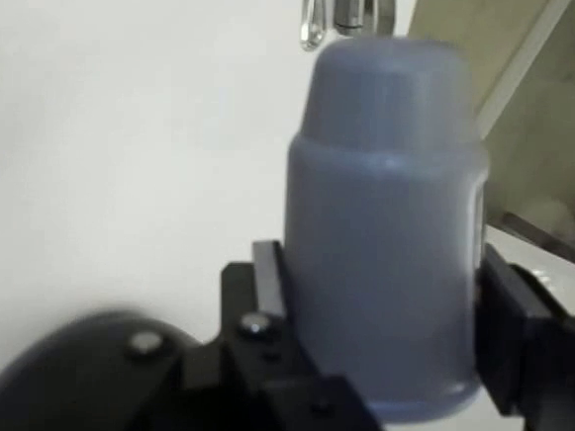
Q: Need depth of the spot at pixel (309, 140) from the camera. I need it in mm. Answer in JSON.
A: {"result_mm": 148}
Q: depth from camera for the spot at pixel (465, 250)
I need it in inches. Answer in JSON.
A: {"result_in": 5.9}
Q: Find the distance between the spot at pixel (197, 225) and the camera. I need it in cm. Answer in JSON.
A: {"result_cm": 61.2}
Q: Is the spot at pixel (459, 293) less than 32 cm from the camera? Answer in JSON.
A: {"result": true}
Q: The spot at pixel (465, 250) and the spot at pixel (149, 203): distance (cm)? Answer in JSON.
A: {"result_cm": 42.9}
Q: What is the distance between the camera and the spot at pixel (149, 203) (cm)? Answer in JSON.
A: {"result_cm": 55.3}
